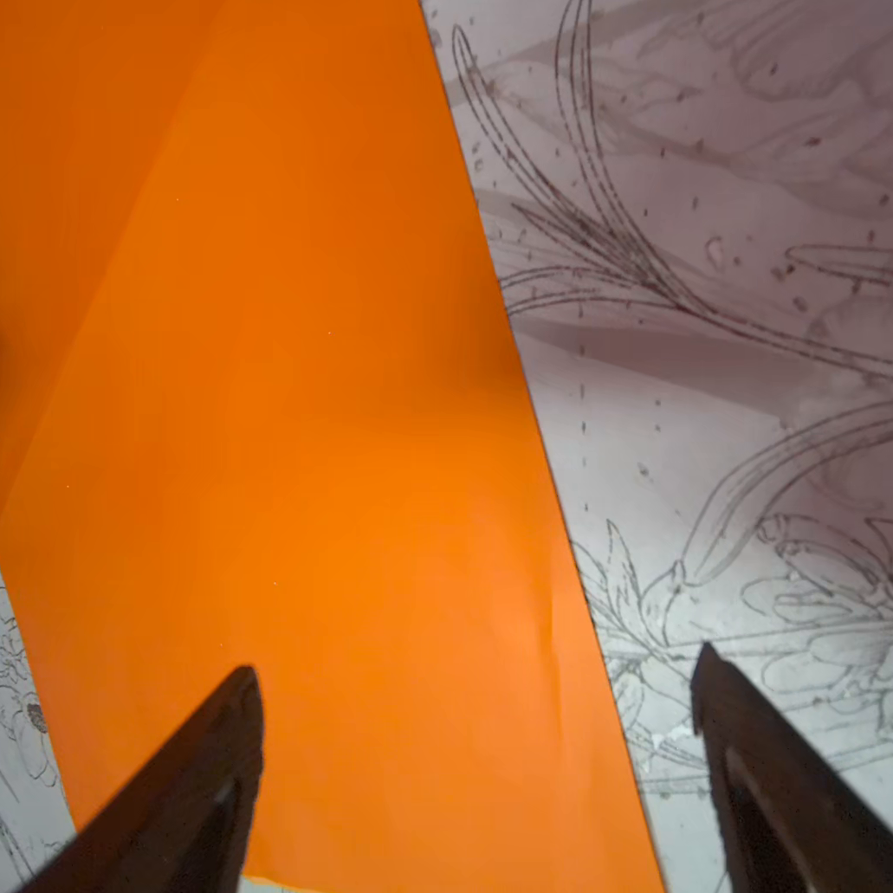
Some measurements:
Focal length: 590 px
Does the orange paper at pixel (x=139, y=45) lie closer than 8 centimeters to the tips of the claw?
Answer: nope
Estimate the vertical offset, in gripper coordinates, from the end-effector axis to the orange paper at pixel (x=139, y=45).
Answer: up: 8.9 centimeters
